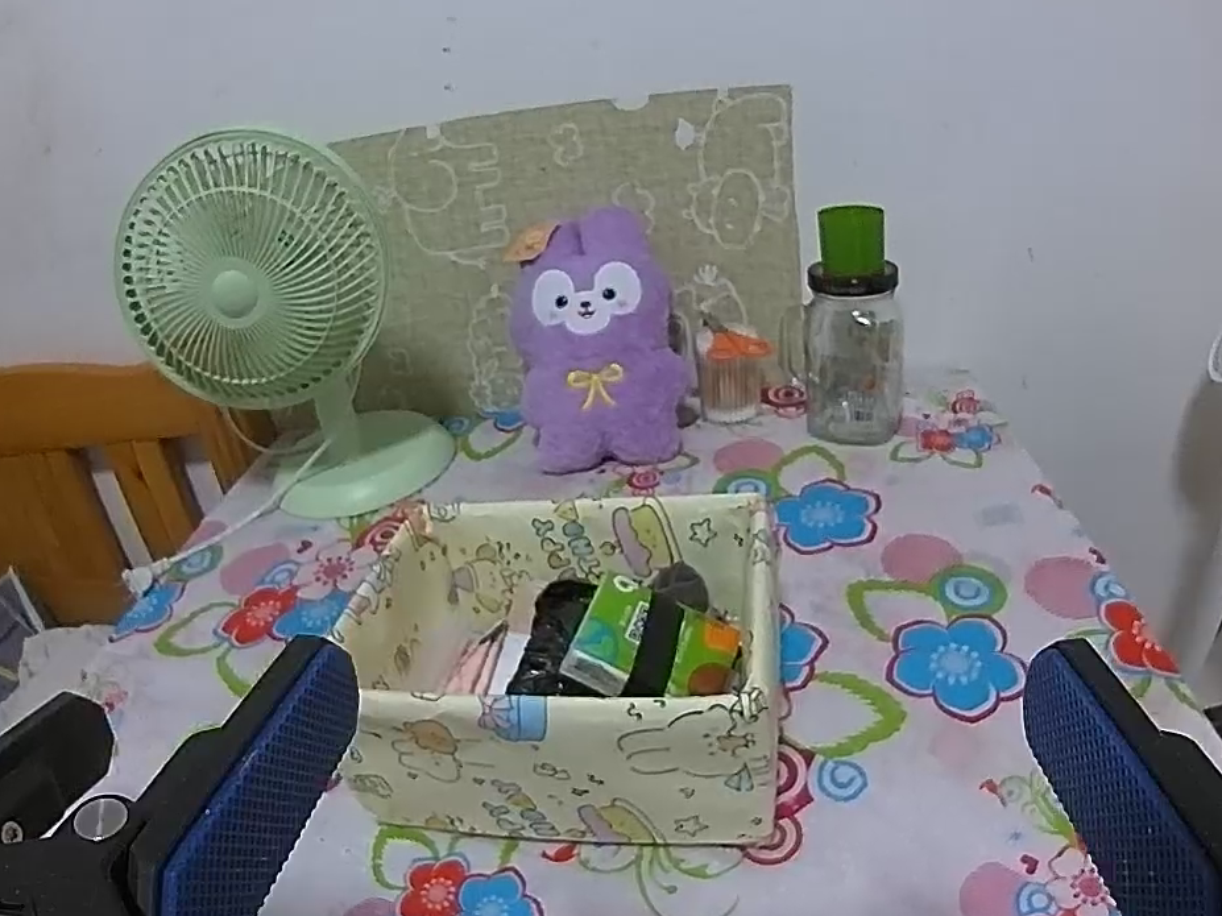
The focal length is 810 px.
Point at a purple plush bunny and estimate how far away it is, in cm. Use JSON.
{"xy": [603, 388], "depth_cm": 64.4}
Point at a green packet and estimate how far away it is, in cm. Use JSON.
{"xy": [691, 650], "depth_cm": 36.5}
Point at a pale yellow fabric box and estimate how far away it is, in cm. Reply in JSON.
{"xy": [669, 769], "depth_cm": 30.0}
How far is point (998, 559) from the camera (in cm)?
50.2
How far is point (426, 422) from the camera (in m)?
0.735
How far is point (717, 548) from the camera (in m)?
0.428
